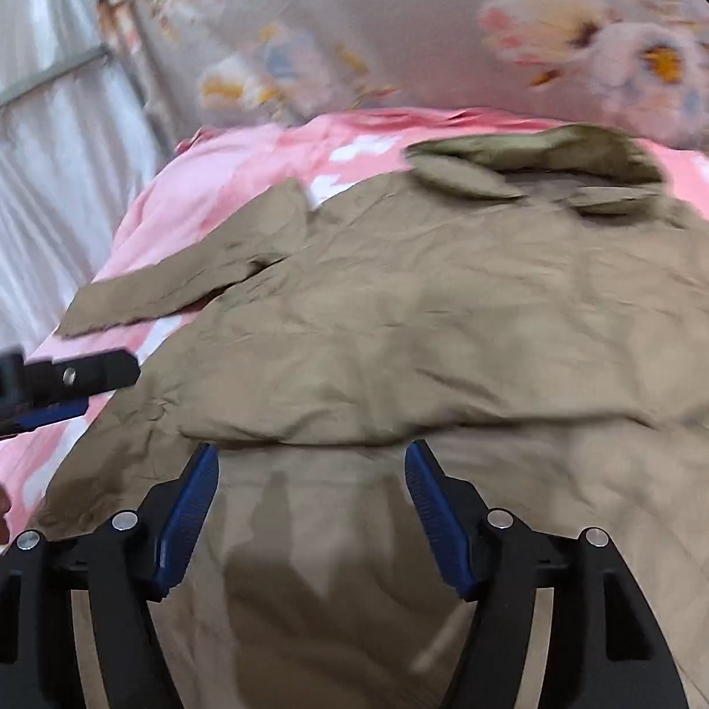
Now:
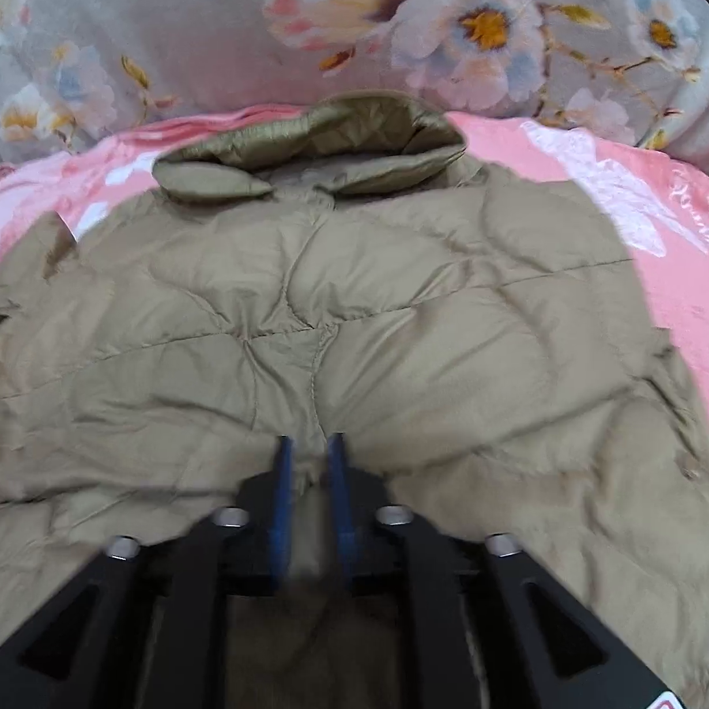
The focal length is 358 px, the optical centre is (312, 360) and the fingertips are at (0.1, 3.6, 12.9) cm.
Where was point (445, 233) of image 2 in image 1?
[674, 267]
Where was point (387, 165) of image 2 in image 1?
[618, 193]
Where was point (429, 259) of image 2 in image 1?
[666, 285]
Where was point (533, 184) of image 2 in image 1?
out of view
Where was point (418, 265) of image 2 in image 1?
[660, 288]
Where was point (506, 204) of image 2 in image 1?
[707, 251]
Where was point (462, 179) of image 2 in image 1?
[664, 213]
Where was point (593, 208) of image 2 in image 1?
out of view
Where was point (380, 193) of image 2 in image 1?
[607, 214]
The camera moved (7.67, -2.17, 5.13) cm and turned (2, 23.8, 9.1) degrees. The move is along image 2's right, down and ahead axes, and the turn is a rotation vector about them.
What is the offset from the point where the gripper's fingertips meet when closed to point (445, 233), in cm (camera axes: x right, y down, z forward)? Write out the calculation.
Same point in image 1: (674, 267)
Lens distortion: too large to triangulate
Depth by eye ≈ 17.5 cm
Right of the camera ≈ 7.2 cm
Down from the camera ≈ -6.9 cm
Offset = (right, down, depth) − fingertips = (7.2, -6.9, 17.5) − (0.1, 3.6, 12.9) = (7.1, -10.5, 4.6) cm
If I closed now, would that point be between the fingertips? no
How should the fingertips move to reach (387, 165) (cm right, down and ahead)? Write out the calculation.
Same point in image 1: (618, 193)
Lens distortion: too large to triangulate
Depth by eye ≈ 21.8 cm
Right of the camera ≈ 5.2 cm
Down from the camera ≈ -13.6 cm
Offset = (right, down, depth) − fingertips = (5.2, -13.6, 21.8) − (0.1, 3.6, 12.9) = (5.1, -17.2, 8.9) cm
If I closed now, would that point be between the fingertips? no
